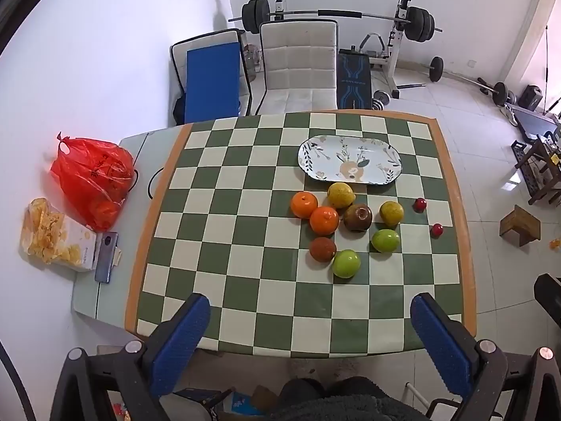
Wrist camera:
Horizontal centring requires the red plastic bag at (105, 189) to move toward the right.
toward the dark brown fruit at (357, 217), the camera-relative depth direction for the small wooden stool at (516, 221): closer
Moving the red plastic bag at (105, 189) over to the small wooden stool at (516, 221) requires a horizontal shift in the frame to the right.
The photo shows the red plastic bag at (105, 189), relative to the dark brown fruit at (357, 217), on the left.
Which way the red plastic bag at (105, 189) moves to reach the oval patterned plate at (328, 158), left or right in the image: right.
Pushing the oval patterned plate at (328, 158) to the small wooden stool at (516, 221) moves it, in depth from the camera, farther
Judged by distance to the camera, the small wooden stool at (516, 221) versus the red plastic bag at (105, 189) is farther.
